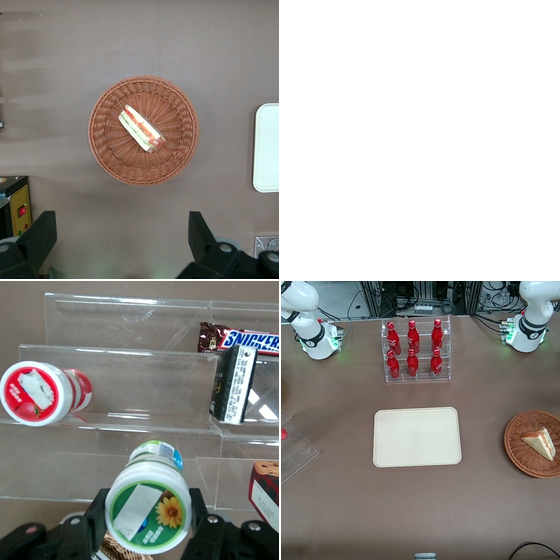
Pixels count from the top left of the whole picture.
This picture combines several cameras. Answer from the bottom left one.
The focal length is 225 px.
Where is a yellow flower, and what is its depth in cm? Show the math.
Location: (168, 512)
Edge pixels: (155, 511), (182, 511)
Span in the image = 182 - 155 = 27 px
Physical span ≈ 1.6 cm
Depth = focal length * physical span / span in the image = 225 * 1.6 / 27 = 13.3 cm
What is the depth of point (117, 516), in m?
0.134
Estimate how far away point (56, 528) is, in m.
0.102
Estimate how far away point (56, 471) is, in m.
0.224
